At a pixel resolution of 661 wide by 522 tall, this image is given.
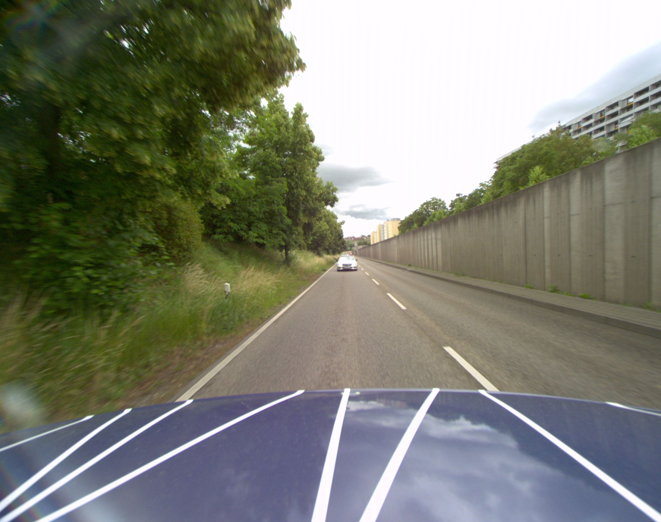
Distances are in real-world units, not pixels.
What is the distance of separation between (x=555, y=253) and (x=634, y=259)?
2092mm

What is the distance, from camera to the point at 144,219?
23.5ft

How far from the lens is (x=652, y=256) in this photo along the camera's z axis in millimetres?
4674

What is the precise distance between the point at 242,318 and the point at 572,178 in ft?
30.2

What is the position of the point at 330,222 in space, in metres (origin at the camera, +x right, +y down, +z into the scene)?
(0.18, -5.58, 38.36)

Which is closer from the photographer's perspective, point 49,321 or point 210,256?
point 49,321

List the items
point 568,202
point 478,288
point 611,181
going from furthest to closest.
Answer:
1. point 478,288
2. point 568,202
3. point 611,181

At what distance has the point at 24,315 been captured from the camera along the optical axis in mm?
4298

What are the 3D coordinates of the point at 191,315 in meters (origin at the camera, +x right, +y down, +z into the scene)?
(-2.64, 1.04, 5.25)

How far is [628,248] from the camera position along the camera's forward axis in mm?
5095

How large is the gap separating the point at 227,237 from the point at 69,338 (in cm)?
1279

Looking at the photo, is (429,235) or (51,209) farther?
(429,235)

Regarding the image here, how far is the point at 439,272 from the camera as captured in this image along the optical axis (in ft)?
54.8

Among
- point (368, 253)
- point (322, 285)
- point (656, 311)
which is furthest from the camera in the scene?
point (368, 253)

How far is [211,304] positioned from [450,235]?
12.8 metres

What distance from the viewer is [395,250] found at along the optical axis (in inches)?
1274

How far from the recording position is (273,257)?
20.8 meters

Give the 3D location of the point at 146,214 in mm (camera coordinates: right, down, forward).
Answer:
(-4422, -1124, 6685)

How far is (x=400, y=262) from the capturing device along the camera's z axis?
29.4 meters

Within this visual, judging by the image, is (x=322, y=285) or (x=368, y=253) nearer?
(x=322, y=285)

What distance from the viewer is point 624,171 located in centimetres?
510

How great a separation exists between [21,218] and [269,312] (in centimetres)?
529

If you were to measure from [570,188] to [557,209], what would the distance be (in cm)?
65
